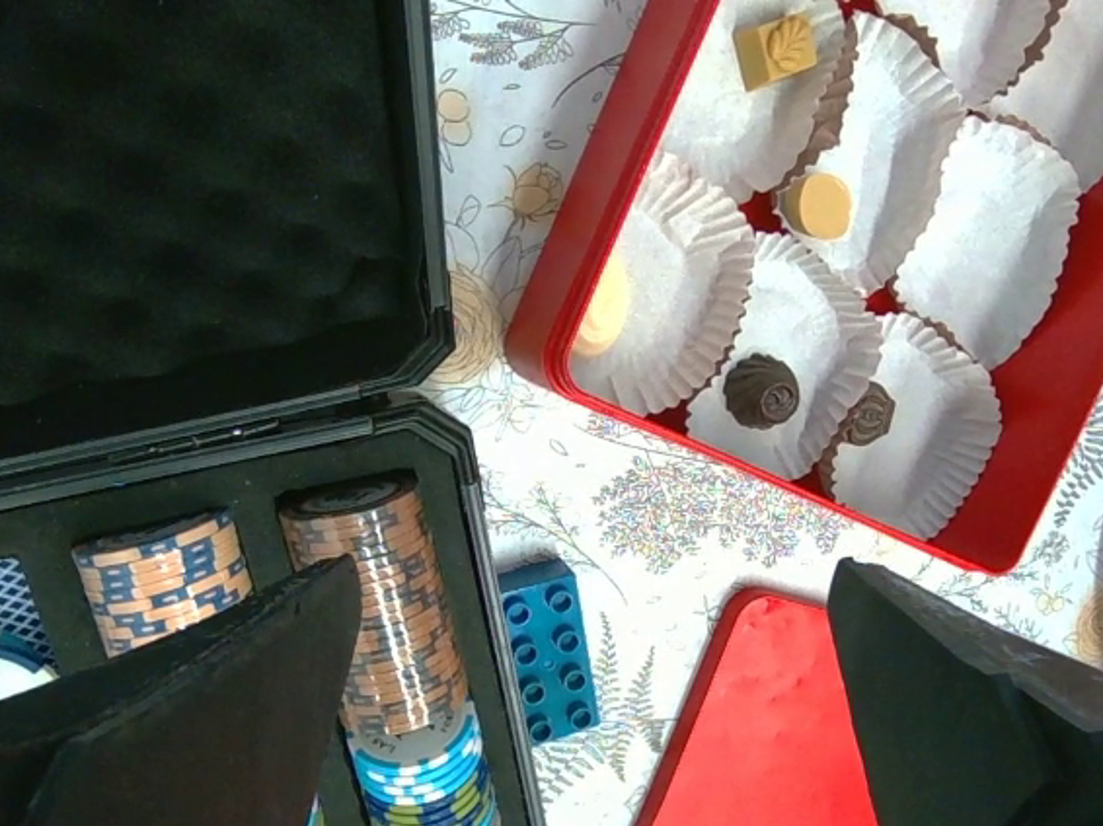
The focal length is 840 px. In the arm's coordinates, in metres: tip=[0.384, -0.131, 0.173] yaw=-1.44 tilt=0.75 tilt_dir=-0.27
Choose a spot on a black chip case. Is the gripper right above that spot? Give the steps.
Black chip case: at (71, 195)
Where the gripper would land: (474, 474)
Offset right in the picture ≈ -0.091 m
Offset up in the picture ≈ 0.073 m
Picture right, in the arm's axes = (cos(yaw), sin(yaw)) = (cos(-1.44), sin(-1.44)) = (0.130, -0.991)
Picture up, in the arm's axes = (-sin(yaw), cos(yaw)) = (0.991, 0.130)
Move = offset right × picture right + offset up × picture up = -0.091 × (0.130, -0.991) + 0.073 × (0.991, 0.130) = (0.061, 0.100) m
Target = tip + move = (0.384, -0.131) + (0.061, 0.100) = (0.445, -0.031) m
Distance to move = √(0.061² + 0.100²) = 0.117 m
Lined up (within 0.02 m)? 0.117 ≥ 0.02, so no
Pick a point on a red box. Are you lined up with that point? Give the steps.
Red box: at (1064, 429)
Where the gripper would land: (474, 474)
Offset right in the picture ≈ 0.223 m
Offset up in the picture ≈ 0.004 m
Picture right, in the arm's axes = (cos(yaw), sin(yaw)) = (cos(-1.44), sin(-1.44)) = (0.130, -0.991)
Picture up, in the arm's axes = (-sin(yaw), cos(yaw)) = (0.991, 0.130)
Move = offset right × picture right + offset up × picture up = 0.223 × (0.130, -0.991) + 0.004 × (0.991, 0.130) = (0.033, -0.220) m
Target = tip + move = (0.384, -0.131) + (0.033, -0.220) = (0.417, -0.351) m
Distance to move = √(0.033² + (-0.220)²) = 0.222 m
Lined up (within 0.02 m)? 0.222 ≥ 0.02, so no
